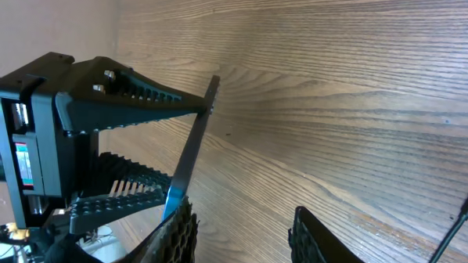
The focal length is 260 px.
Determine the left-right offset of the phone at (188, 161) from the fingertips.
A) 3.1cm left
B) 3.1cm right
A
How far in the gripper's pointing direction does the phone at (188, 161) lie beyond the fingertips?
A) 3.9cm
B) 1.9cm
A
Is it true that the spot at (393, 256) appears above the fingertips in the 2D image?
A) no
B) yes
A
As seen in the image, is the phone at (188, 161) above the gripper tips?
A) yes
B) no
A
